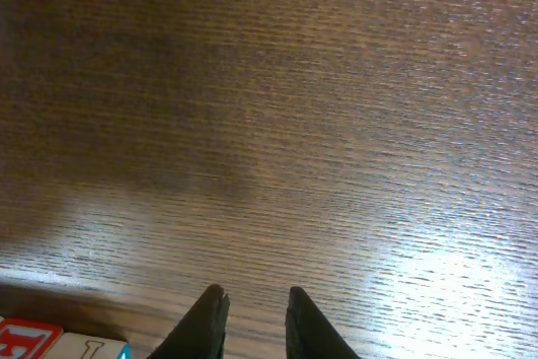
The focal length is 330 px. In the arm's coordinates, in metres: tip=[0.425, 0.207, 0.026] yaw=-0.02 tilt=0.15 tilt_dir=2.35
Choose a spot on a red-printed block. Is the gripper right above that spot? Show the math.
Red-printed block: pixel (14, 345)
Spot straight below the gripper: (262, 244)
Offset right in the picture ≈ -0.106 m
Offset up in the picture ≈ -0.050 m
Picture right, in the arm's axes = (cos(yaw), sin(yaw)) = (cos(-0.02), sin(-0.02)) = (1.000, -0.020)
Picture up, in the arm's axes = (-sin(yaw), cos(yaw)) = (0.020, 1.000)
Move = offset right * picture right + offset up * picture up = -0.106 * (1.000, -0.020) + (-0.050) * (0.020, 1.000) = (-0.107, -0.048) m
Goal = tip + move = (0.425, 0.207) + (-0.107, -0.048) = (0.318, 0.159) m
Distance to move = sqrt((-0.107)^2 + (-0.048)^2) = 0.117 m
Lined up (within 0.02 m)? 0.117 >= 0.02, so no
